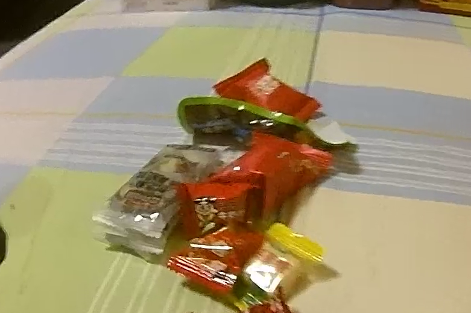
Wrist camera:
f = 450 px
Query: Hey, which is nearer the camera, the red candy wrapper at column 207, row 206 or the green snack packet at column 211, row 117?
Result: the red candy wrapper
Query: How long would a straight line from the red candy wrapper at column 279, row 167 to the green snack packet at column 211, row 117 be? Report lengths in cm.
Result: 8 cm
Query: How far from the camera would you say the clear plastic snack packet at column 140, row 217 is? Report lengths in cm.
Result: 22 cm
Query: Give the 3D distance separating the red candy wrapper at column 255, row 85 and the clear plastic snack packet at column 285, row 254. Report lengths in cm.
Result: 16 cm
